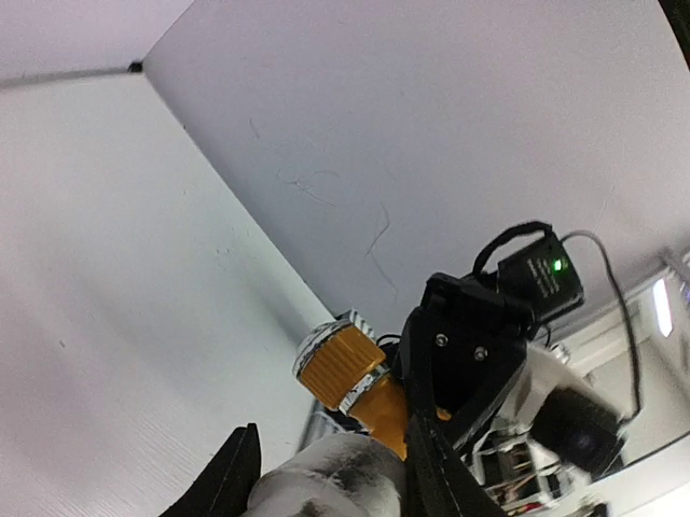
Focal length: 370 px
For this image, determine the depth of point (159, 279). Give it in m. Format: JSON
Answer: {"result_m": 0.460}
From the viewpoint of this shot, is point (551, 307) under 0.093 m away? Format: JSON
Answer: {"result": false}
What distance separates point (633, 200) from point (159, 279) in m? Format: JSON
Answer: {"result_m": 0.878}
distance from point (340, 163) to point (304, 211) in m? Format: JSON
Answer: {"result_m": 0.128}
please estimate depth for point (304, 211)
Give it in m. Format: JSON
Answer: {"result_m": 0.752}
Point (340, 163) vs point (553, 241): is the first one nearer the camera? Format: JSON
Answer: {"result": false}
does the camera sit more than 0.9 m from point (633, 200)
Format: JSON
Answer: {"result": false}
